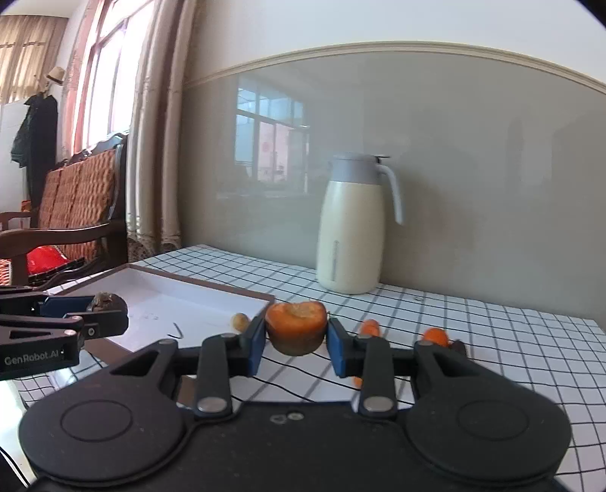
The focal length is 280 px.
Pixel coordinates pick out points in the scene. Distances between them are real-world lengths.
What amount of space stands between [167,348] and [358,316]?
0.43 meters

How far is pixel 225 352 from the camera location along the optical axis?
0.276 feet

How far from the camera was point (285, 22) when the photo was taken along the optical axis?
0.61 metres

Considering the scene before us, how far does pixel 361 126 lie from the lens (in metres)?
0.59

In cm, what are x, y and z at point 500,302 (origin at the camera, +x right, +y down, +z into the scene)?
(46.0, 9.8, 51.5)

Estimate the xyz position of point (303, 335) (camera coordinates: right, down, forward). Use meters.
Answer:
(0.003, 0.037, 0.132)

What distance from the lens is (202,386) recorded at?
64 mm

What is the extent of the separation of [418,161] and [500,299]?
363 millimetres

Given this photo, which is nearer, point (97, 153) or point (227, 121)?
point (227, 121)

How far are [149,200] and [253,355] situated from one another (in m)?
0.88

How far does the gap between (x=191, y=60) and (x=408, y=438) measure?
44.44 inches

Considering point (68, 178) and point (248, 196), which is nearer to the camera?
point (248, 196)

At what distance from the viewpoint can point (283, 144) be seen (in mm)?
695

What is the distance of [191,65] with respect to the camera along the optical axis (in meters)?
0.79

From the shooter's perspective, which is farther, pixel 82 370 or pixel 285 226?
pixel 285 226

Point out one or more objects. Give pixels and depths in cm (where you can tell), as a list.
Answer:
- orange carrot chunk (296, 326): 13.3 cm
- box (189, 302): 47.7 cm
- wooden chair (75, 212): 105.3 cm
- small yellowish fruit (240, 321)

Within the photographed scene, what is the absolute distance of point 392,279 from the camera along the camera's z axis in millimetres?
633

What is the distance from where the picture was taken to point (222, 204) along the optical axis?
832 mm
